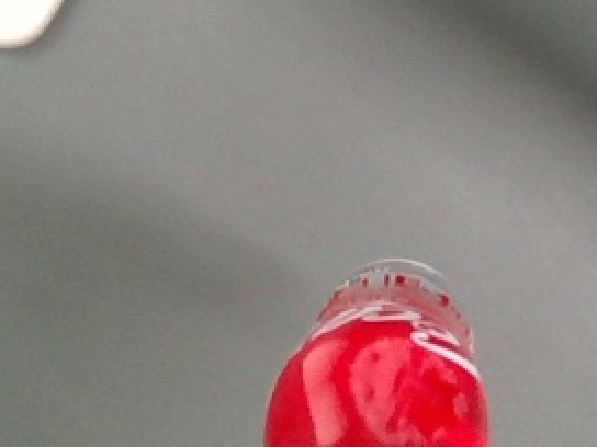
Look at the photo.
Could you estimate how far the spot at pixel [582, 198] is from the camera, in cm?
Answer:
59.5 cm from the camera.
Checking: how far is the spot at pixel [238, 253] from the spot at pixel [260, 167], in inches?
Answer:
About 2.5 in apart.
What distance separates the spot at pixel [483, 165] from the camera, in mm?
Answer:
The camera is 601 mm from the spot at pixel [483, 165].
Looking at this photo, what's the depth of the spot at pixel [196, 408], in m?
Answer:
0.634 m from the camera.
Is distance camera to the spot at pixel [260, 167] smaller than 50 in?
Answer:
Yes
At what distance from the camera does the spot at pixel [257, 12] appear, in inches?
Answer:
24.0 in.
